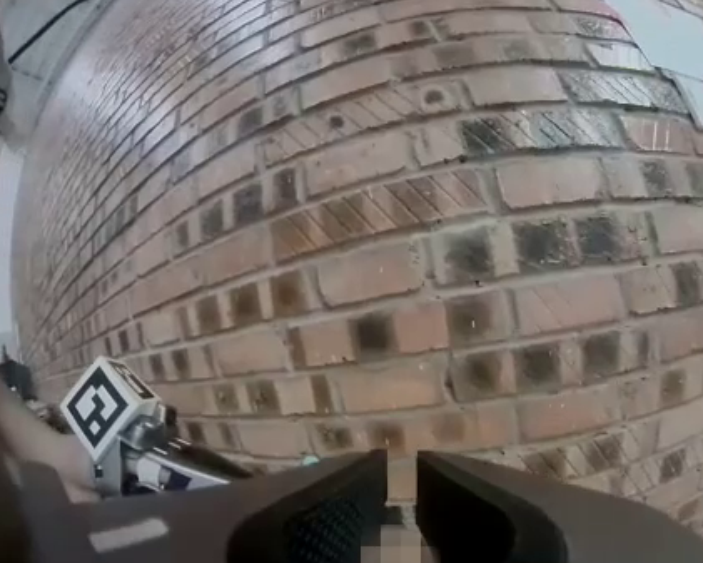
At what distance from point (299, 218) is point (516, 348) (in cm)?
26.8

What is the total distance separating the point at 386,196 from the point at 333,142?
0.095 metres

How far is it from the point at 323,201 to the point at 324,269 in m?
0.075

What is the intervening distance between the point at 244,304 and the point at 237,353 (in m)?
0.064

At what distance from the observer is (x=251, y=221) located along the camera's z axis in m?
0.316

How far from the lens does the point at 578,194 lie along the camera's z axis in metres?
0.188

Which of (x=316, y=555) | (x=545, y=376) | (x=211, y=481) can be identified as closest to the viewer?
(x=316, y=555)

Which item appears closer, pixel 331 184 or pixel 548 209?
pixel 548 209

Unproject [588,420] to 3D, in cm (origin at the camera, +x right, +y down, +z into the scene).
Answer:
(24.2, 13.6, 16.3)

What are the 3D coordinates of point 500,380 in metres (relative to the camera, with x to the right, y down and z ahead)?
(0.143, 0.093, 0.204)

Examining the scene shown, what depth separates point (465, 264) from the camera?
22.5 cm

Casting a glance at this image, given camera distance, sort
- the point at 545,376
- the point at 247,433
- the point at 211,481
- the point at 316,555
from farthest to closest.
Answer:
the point at 247,433
the point at 545,376
the point at 211,481
the point at 316,555

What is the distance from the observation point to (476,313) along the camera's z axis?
0.714 ft

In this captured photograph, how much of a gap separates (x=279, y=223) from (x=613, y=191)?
366mm

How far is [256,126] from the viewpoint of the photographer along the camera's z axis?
0.328m

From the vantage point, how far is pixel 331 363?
26.6cm

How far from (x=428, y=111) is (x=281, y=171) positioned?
0.588 feet

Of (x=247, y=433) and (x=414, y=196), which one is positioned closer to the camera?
(x=414, y=196)

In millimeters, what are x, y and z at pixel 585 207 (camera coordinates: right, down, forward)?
(223, -85, 185)

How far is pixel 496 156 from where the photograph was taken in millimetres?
220

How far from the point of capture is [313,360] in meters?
0.275

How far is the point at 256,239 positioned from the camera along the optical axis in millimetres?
311
